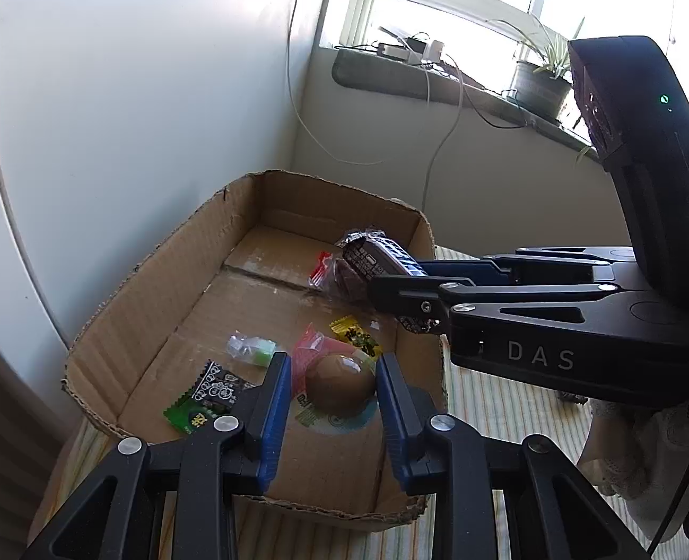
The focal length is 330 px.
Question: Ranking the small yellow sachet at pixel (354, 334) and the box at pixel (171, 269) by distance from the camera, which comes out farther?
Answer: The small yellow sachet is more distant.

Question: is the pale green sweet at pixel (251, 347) further away than 50 cm from cam
(Y/N)
Answer: N.

Question: Tell me: the green sachet at pixel (192, 416) or the surface at (258, 186), which is nearer the camera?
Answer: The green sachet at pixel (192, 416) is nearer.

Question: Could you figure out which of the surface at (530, 268) and the surface at (398, 2) is farther away?
Answer: The more distant is the surface at (398, 2).

Question: Looking at this photo, what's the depth of the surface at (341, 364), in centimeters?
Answer: Roughly 11.6 cm.

